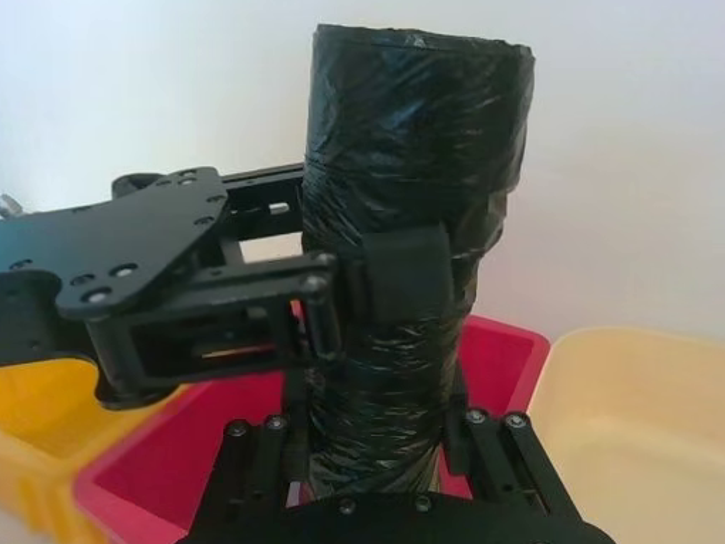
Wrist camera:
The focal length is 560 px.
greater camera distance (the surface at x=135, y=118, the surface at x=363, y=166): the surface at x=135, y=118
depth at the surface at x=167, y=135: 59 centimeters
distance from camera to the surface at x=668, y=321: 44 centimeters
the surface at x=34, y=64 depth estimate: 64 centimeters
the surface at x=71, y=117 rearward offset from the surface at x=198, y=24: 15 centimeters
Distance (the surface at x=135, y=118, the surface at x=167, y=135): 5 centimeters
